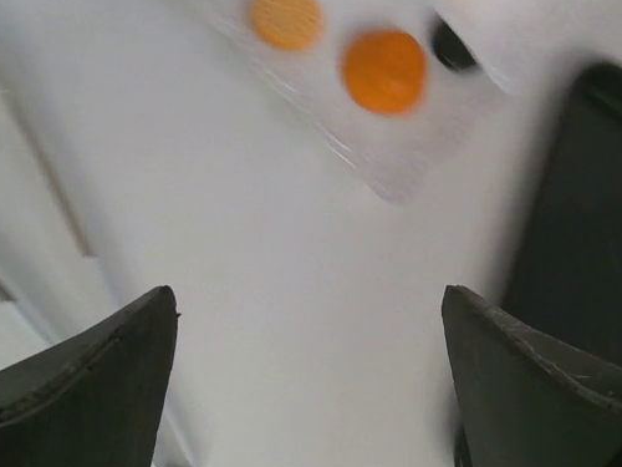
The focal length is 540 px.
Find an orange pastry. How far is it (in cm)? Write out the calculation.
Location: (385, 61)
Opposite edges: (383, 30), (383, 115)
Apparent size = 115 − 30 = 85 px
True size ≈ 5.5 cm
Distance from the camera = focal length × true size / apparent size = 540 × 5.5 / 85 = 34.9 cm
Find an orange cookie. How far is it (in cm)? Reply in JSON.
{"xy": [285, 14], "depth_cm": 34.9}
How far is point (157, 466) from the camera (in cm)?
29.9
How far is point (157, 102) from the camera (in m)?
0.33
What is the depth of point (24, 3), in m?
0.32
